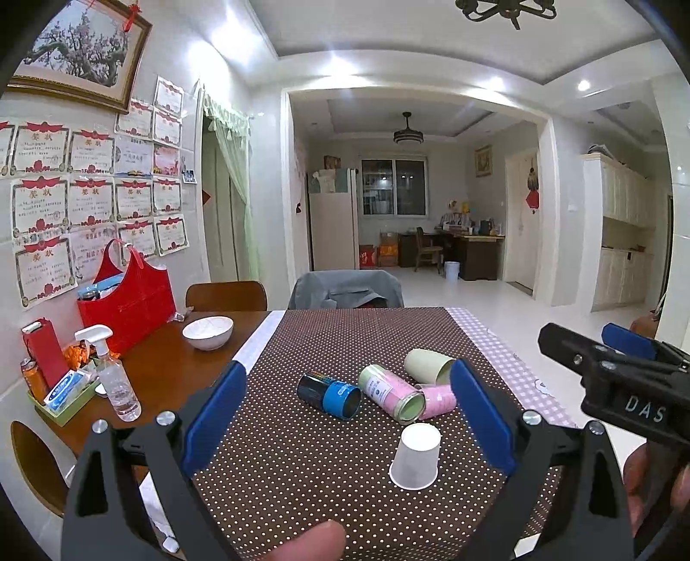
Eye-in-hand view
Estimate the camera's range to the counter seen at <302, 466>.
1.1 feet
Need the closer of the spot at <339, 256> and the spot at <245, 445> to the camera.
the spot at <245, 445>
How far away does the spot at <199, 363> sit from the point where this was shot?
2.1 feet
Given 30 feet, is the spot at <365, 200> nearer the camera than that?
yes
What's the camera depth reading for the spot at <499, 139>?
10.9 feet
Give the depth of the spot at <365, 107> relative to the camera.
10.5 feet
